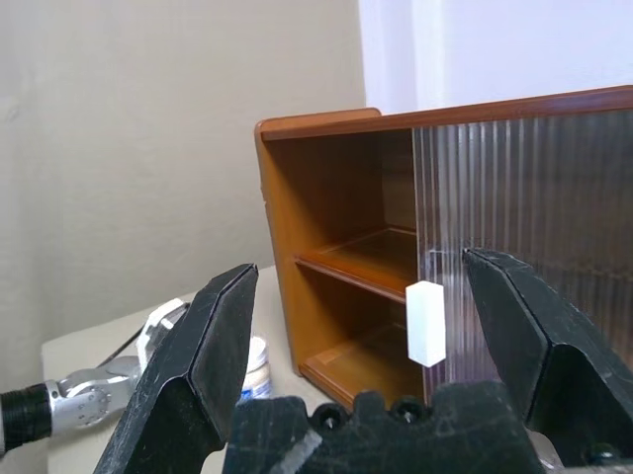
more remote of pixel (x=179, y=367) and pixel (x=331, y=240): pixel (x=331, y=240)
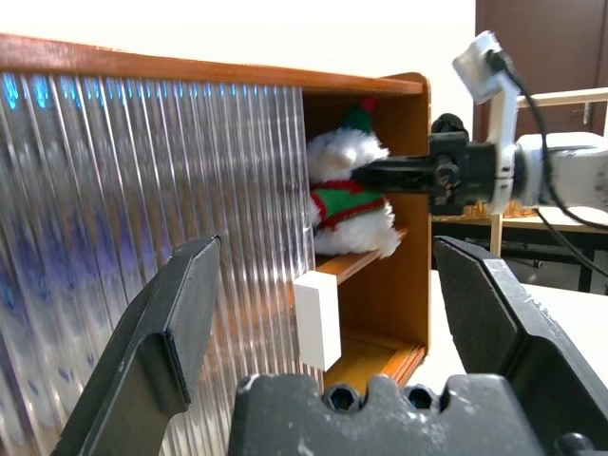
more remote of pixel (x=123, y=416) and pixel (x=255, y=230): pixel (x=255, y=230)
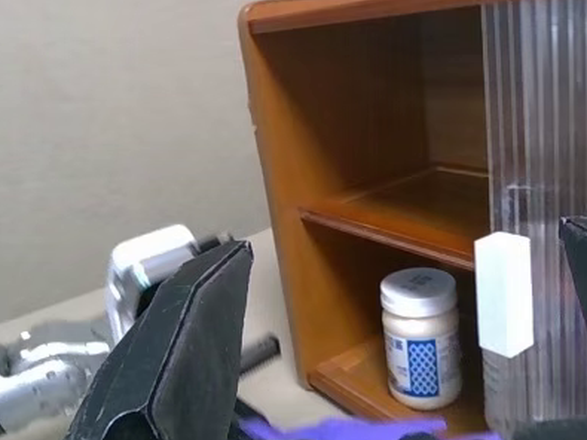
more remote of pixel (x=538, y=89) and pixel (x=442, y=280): pixel (x=442, y=280)
